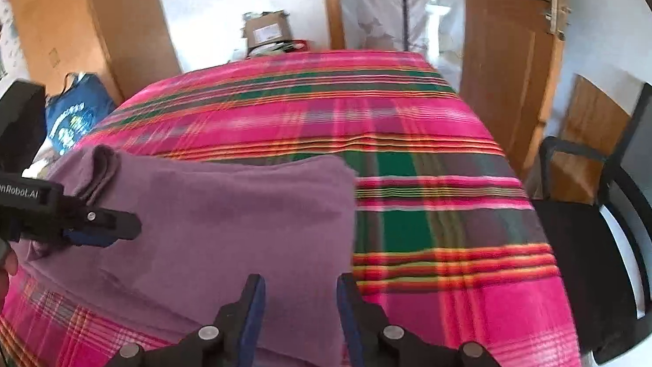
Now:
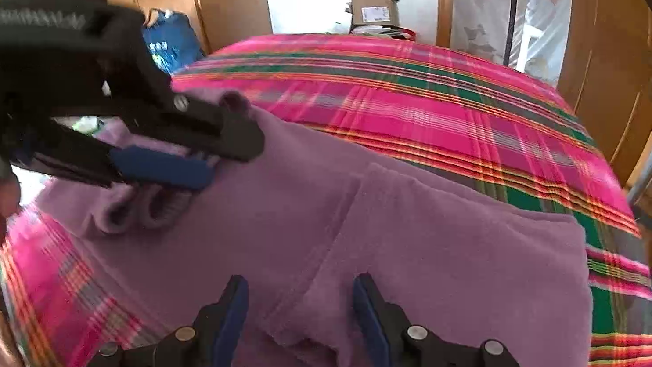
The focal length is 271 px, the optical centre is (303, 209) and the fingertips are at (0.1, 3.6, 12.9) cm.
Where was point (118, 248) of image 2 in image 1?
[49, 260]
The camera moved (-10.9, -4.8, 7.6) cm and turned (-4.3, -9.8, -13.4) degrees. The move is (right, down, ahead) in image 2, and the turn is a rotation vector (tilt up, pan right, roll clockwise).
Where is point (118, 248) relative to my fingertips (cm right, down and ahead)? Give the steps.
Match in image 1: (49, 260)
Lens distortion: too large to triangulate
Estimated depth ~ 15.1 cm
Right of the camera ~ -12.5 cm
Down from the camera ~ 2.6 cm
From the fingertips = (right, down, depth) - fingertips = (-12.5, 2.6, 15.1) - (0.1, 3.6, 12.9) = (-12.6, -1.0, 2.2) cm
Between the fingers? no
